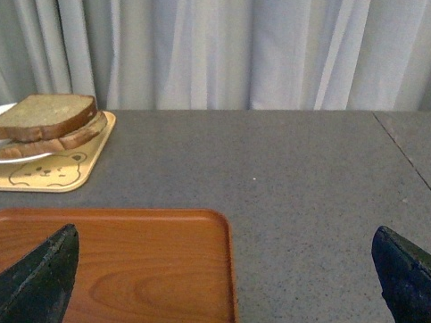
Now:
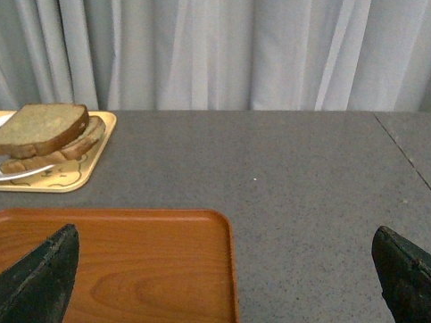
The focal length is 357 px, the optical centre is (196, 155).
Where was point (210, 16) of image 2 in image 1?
[209, 16]
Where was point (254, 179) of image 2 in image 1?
[254, 179]
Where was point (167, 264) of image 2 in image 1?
[166, 264]
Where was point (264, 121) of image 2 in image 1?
[263, 121]
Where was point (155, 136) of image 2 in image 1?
[155, 135]
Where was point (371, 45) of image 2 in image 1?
[370, 45]
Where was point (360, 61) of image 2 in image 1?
[360, 60]
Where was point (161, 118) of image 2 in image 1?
[160, 117]
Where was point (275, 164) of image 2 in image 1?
[274, 164]
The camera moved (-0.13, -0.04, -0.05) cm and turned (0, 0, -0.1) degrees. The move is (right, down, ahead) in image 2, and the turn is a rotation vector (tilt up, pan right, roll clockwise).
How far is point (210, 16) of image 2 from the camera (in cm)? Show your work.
In image 1: (209, 16)
Lens distortion: small
Without the rotation = (209, 16) rotated by (0, 0, 0.1) degrees = (209, 16)
Parallax in x = 209 − 210 = -1 px, too small to triangulate
Depth ≈ 59.4 cm
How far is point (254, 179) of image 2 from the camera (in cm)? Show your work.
In image 1: (254, 179)
Lens distortion: small
Without the rotation = (254, 179) rotated by (0, 0, 0.1) degrees = (254, 179)
Parallax in x = 254 − 254 = 0 px, too small to triangulate
Depth ≈ 51.2 cm
